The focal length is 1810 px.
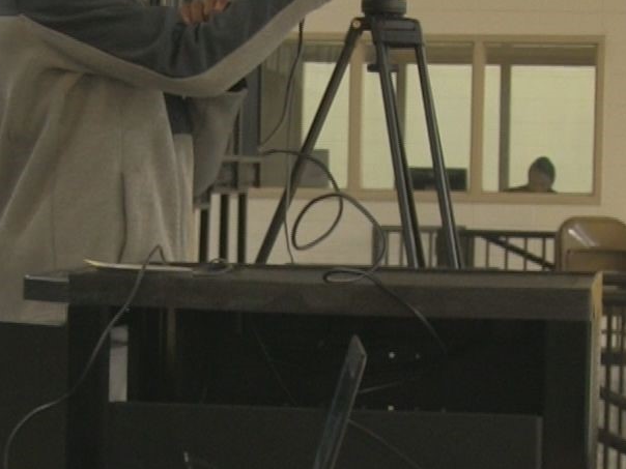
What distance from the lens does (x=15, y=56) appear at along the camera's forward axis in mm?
2233

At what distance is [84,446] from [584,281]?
584 millimetres

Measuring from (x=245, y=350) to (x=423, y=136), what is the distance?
8.21 m

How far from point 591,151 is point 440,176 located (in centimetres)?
738

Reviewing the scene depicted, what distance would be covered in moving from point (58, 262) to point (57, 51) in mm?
260

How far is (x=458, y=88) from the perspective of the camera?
34.0ft

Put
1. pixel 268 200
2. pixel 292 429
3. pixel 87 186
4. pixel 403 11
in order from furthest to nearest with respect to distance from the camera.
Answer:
pixel 268 200
pixel 403 11
pixel 87 186
pixel 292 429

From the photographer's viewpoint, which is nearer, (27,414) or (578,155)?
(27,414)

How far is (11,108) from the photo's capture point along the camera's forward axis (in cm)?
226

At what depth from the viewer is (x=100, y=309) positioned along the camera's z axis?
200 cm

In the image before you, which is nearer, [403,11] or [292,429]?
[292,429]

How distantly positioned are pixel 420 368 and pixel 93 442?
392 mm

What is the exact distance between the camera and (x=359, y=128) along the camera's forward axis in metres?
10.6

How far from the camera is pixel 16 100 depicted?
225 cm

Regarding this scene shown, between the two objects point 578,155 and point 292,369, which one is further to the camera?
point 578,155

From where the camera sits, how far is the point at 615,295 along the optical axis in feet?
15.5

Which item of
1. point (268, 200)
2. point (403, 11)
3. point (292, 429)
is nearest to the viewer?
point (292, 429)

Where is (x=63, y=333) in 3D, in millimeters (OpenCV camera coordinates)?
(-309, 123, 2234)

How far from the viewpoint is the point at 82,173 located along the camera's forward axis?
2238 mm

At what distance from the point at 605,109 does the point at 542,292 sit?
8349 millimetres

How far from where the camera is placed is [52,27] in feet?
7.14

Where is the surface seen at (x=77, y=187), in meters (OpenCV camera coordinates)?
(-0.29, -0.06, 2.24)

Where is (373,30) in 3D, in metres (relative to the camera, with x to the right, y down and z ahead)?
(0.10, -0.33, 2.97)
